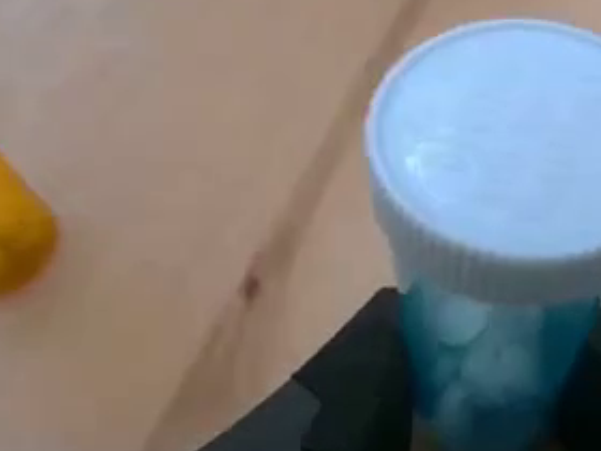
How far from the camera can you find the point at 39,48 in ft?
0.575

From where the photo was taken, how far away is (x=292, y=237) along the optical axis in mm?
131

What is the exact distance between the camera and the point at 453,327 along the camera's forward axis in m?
0.068

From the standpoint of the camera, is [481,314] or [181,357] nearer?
[481,314]

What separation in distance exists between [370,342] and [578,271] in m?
0.041

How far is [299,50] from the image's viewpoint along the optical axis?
0.517 ft

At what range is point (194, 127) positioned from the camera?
151mm

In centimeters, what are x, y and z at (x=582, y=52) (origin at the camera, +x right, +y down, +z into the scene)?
(2.4, -1.5, 5.7)

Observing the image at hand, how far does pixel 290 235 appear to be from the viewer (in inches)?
5.17

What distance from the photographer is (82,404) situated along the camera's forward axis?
0.122 metres

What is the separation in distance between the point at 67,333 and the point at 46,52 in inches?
3.01

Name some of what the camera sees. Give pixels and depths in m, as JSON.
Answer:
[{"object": "pale-blue bottle", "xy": [522, 166], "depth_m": 0.052}]

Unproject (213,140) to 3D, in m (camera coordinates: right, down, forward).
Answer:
(-0.017, -0.018, 0.148)

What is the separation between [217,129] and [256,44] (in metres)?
0.025

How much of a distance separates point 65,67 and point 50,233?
0.048m

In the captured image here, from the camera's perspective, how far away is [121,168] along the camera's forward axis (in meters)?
0.149

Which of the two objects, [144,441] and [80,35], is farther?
[80,35]

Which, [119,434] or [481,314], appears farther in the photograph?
[119,434]
